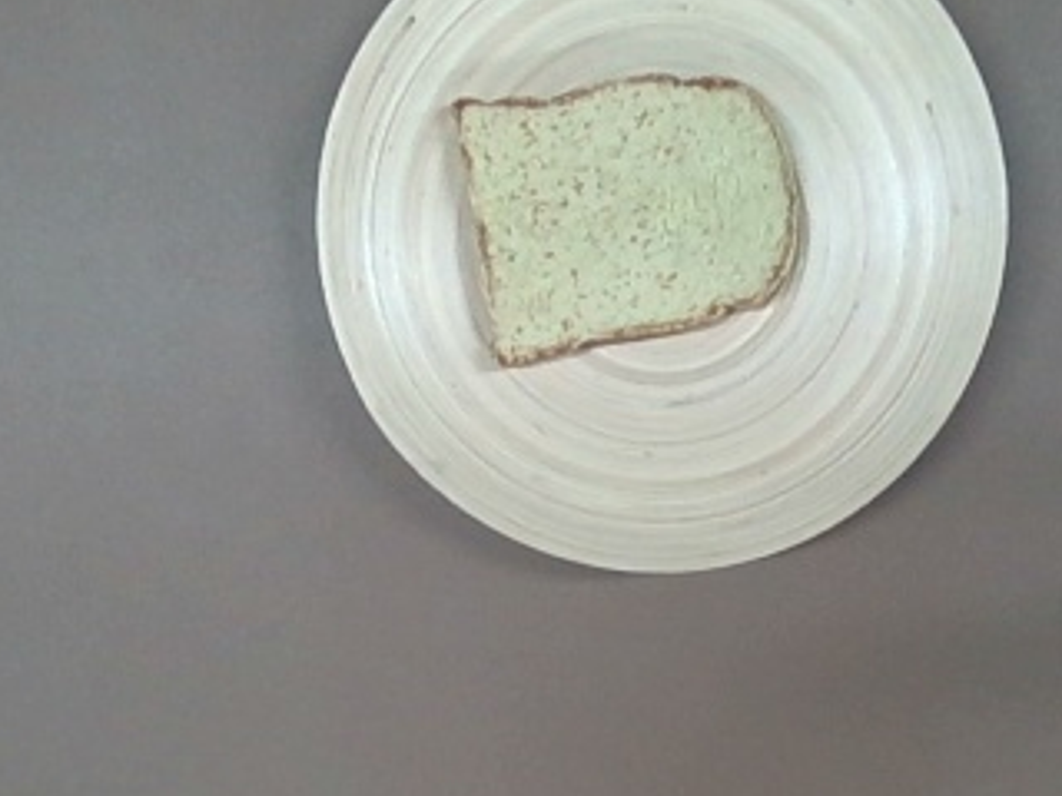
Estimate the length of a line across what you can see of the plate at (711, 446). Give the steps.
Actual span ≈ 30.4 cm
Opposite edges: (320, 218), (1007, 218)
Span in pixels = 1007 − 320 = 687 px
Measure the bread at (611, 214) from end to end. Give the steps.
Actual span ≈ 14.4 cm
Opposite edges: (480, 234), (798, 186)
Span in pixels = √((798 − 480)² + (234 − 186)²) = 322 px
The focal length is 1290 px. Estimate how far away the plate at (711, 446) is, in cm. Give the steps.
Depth = focal length × actual span ÷ span in pixels = 1290 × 30.4 ÷ 687 = 57.1 cm
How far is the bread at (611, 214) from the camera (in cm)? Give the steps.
Depth = focal length × actual span ÷ span in pixels = 1290 × 14.4 ÷ 322 = 57.7 cm
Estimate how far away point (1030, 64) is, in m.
0.587
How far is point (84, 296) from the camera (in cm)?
61.5
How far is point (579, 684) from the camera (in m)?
0.645
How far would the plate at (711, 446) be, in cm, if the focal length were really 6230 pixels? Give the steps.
Depth = focal length × actual span ÷ span in pixels = 6230 × 30.4 ÷ 687 = 275.7 cm
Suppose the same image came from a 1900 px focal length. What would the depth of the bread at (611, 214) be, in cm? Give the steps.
Depth = focal length × actual span ÷ span in pixels = 1900 × 14.4 ÷ 322 = 85.0 cm
